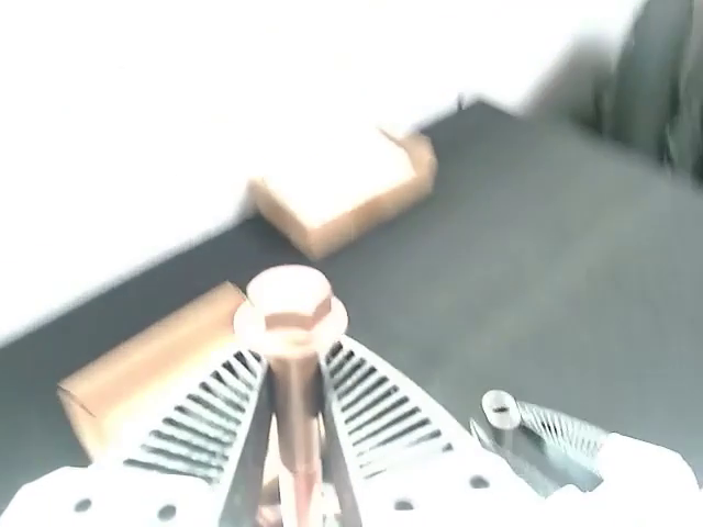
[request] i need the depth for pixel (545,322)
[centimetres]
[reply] 54.0 centimetres from the camera.
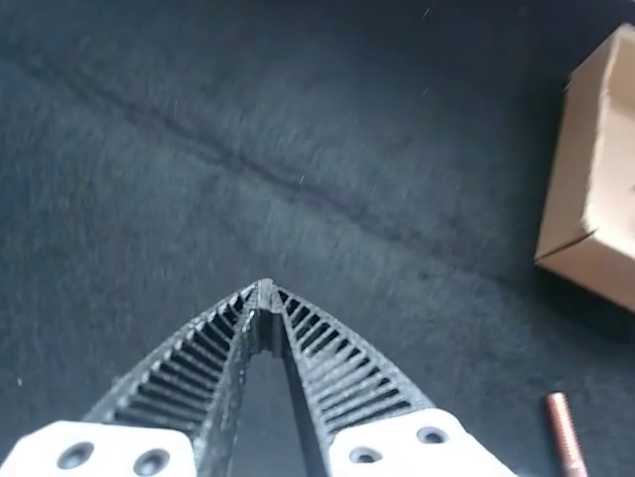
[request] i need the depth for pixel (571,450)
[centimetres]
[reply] 17.8 centimetres from the camera.
